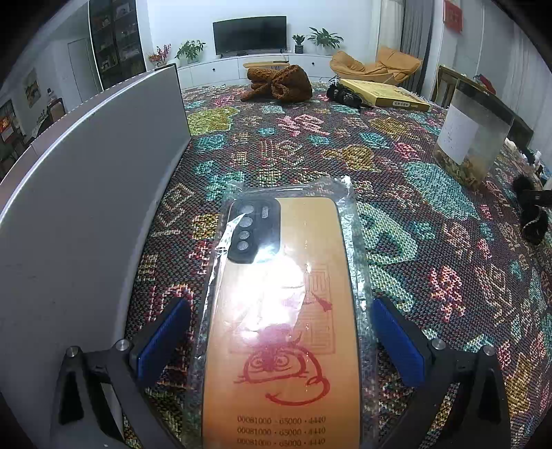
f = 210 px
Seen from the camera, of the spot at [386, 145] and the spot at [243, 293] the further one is the spot at [386, 145].
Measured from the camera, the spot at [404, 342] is 6.7 centimetres away.
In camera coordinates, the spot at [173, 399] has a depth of 7.4 centimetres.
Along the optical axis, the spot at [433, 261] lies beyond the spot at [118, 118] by 3.3 centimetres.
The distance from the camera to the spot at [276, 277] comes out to 10.5 centimetres.
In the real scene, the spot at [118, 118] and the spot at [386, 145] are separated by 25.6 centimetres, point to point.
